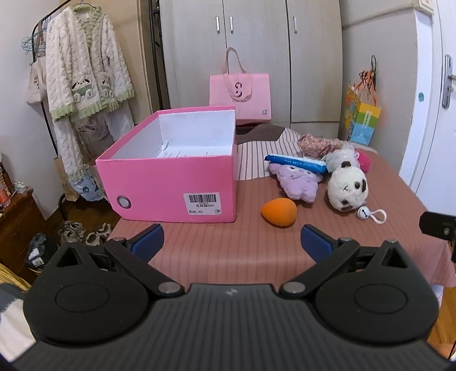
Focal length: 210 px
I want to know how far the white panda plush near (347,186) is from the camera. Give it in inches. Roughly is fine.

11 inches.

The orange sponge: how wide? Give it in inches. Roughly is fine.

2 inches.

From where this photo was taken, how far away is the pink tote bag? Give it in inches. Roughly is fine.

40 inches.

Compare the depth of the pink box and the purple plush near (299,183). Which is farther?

The purple plush.

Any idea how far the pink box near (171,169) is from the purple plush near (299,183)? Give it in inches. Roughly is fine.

8 inches.

